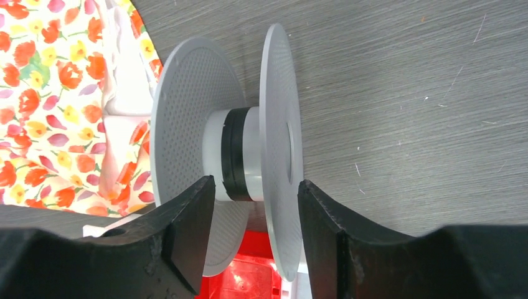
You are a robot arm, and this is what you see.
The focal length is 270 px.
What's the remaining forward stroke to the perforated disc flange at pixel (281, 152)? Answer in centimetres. 3 cm
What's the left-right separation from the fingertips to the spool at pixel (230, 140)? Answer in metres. 0.02 m to the left
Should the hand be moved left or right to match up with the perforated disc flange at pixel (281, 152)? right
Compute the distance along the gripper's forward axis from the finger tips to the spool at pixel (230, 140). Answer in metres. 0.05 m
